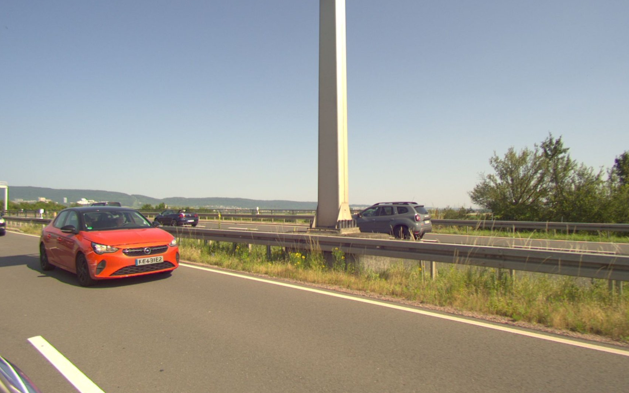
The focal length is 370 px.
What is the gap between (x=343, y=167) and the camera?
7994 mm

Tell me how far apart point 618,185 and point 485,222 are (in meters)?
6.90

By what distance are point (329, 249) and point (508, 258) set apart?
3.27 meters

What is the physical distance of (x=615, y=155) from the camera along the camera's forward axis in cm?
1950

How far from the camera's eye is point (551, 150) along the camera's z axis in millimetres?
20031

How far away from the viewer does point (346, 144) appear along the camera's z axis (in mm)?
8153

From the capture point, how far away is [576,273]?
4.81m

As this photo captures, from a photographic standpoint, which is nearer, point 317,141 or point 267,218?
point 317,141

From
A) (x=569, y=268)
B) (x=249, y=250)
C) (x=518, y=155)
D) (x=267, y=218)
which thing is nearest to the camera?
(x=569, y=268)

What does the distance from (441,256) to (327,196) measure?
2.89 metres

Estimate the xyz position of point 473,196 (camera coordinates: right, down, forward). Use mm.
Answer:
(10149, 7, 23667)

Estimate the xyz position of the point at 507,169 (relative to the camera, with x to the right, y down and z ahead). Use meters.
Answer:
(11.45, -1.57, 21.96)

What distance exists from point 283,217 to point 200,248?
18.2 metres

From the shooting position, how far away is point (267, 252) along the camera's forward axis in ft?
35.4

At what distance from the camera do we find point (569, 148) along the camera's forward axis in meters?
19.7

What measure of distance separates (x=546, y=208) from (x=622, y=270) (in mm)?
18196

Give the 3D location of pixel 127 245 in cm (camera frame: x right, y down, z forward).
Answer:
(-433, 112, 858)

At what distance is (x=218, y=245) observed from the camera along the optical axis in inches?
467

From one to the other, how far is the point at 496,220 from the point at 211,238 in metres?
18.6

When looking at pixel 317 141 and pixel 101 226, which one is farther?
pixel 101 226

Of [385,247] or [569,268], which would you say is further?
[385,247]

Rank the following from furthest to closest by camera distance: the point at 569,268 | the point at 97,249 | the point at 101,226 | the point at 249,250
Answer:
the point at 249,250
the point at 101,226
the point at 97,249
the point at 569,268

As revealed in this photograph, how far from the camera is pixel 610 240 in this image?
15.7 meters
